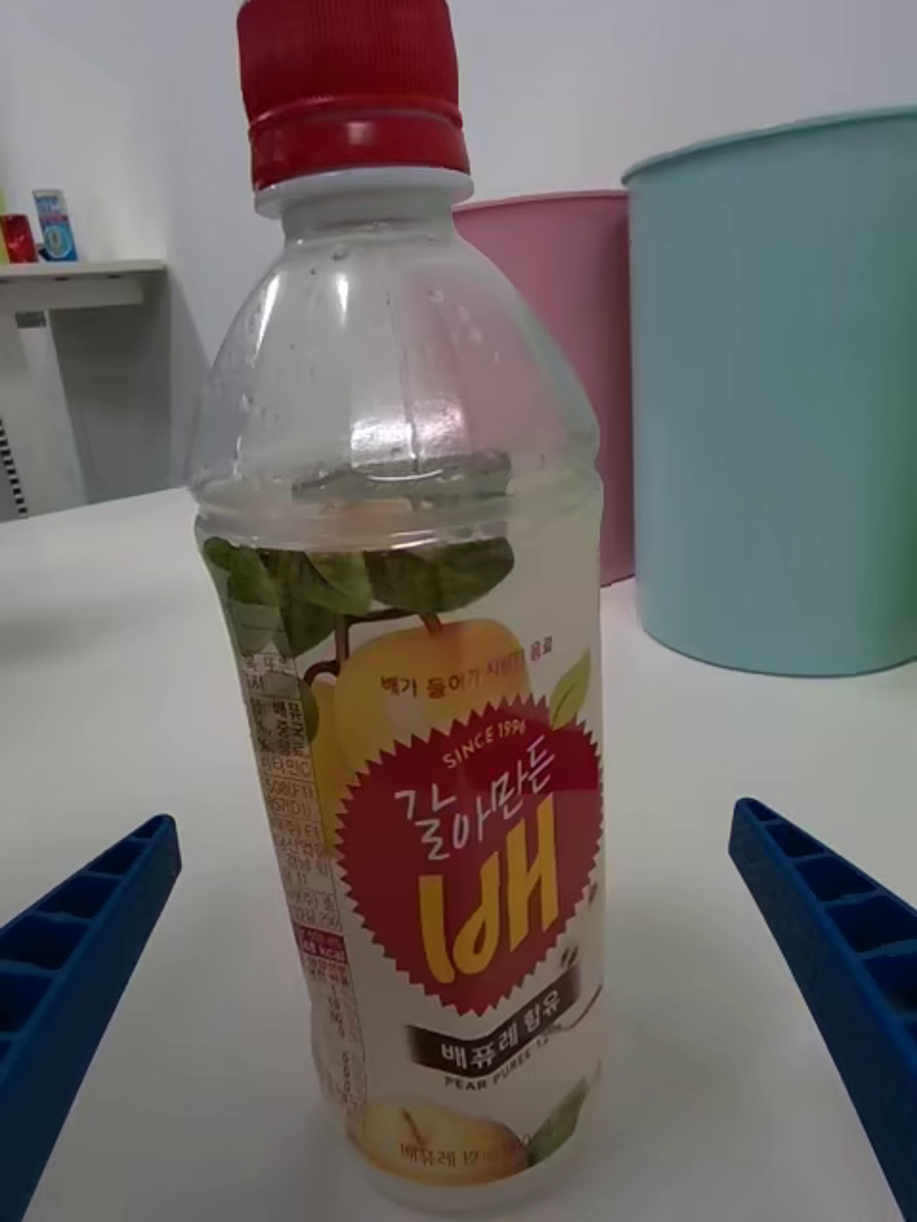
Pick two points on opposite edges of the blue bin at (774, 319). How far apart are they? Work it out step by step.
True size ≈ 22.0 cm
Edges: (770, 130), (770, 671)
Size in pixels = 671 - 130 = 541 px
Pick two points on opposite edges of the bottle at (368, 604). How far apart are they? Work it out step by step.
True size ≈ 5.9 cm
Edges: (223, 605), (597, 603)
Size in pixels = sqrt((597 - 223)^2 + (605 - 603)^2) = 374 px
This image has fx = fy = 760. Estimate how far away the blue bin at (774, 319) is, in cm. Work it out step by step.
Depth = focal length * true size / size in pixels = 760 * 22.0 / 541 = 30.9 cm
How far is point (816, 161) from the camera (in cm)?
26.7
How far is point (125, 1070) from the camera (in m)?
0.19
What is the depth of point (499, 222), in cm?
39.7
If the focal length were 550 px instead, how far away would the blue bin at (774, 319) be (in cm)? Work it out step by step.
Depth = focal length * true size / size in pixels = 550 * 22.0 / 541 = 22.4 cm
